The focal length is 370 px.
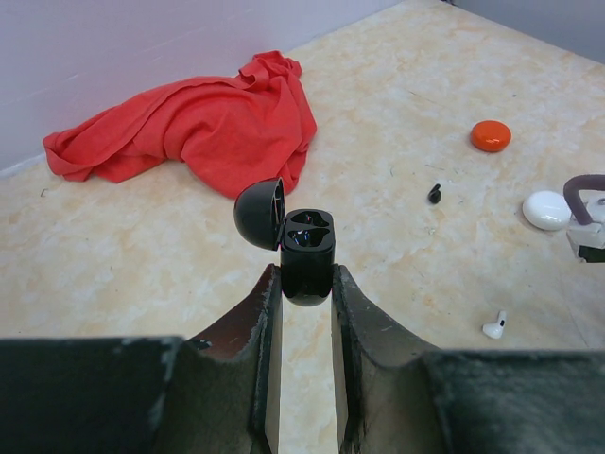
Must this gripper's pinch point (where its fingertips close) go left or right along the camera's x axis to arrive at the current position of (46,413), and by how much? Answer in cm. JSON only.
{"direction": "left", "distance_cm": 2.4}

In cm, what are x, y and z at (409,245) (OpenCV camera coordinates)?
(11.2, 2.0, 40.5)

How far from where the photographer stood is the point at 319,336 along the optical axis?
3.17 inches

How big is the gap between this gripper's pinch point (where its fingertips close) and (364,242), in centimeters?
27.0

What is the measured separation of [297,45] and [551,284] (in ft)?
1.86

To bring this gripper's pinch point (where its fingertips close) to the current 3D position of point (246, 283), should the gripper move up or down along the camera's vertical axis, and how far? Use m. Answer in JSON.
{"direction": "down", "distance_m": 0.040}

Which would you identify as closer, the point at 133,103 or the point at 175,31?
the point at 133,103

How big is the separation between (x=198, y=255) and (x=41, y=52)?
1.102ft

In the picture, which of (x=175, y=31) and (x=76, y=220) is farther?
(x=175, y=31)

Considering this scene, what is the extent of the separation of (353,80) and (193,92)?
0.27 meters

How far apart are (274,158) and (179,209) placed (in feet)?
0.45

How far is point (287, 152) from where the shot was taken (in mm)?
444

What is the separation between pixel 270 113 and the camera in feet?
1.55

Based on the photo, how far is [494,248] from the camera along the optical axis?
0.40m

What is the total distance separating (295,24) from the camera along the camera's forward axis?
650 mm

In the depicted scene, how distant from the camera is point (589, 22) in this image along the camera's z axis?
62.0 centimetres

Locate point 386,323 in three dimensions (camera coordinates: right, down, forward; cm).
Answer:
(1.8, 2.2, 8.6)

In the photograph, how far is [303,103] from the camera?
51.9 centimetres

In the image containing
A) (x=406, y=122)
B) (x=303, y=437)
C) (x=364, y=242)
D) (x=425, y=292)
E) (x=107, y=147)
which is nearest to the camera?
(x=303, y=437)

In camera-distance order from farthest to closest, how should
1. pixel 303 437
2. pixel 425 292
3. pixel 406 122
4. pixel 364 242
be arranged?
pixel 406 122 > pixel 364 242 > pixel 425 292 > pixel 303 437

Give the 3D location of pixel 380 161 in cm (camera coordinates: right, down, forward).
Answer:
(9.6, -8.7, 48.6)

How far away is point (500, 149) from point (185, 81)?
0.41 m

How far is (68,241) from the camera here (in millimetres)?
444

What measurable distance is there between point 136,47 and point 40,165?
0.22 m

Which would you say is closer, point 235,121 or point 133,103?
point 235,121

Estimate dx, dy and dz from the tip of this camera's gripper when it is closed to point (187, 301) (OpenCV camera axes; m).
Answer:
(-0.126, 0.058, 0.236)

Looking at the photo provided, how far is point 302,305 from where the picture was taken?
0.333 feet
